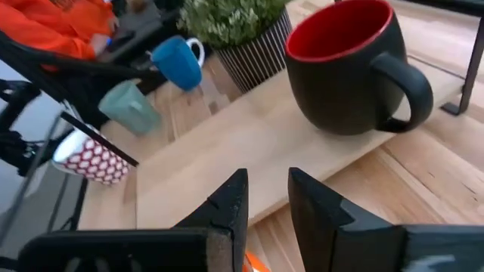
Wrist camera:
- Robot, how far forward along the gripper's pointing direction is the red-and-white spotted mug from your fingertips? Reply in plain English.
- The along-axis distance from the fingertips to the red-and-white spotted mug works out to 0.282m.
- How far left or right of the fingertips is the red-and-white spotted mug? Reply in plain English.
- Measured left/right from the fingertips, the red-and-white spotted mug sits 0.291m left.
